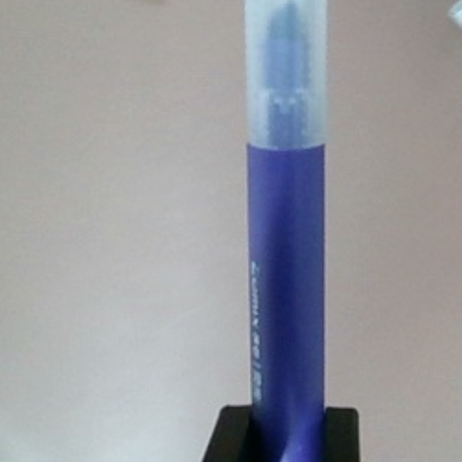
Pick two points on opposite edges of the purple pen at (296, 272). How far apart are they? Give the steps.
Real span ≈ 1.4 cm
Endpoints: (251, 272), (323, 272)
Span in pixels = 323 − 251 = 72 px
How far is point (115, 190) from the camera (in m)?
0.515
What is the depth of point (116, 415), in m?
0.755
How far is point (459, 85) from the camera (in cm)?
42.7
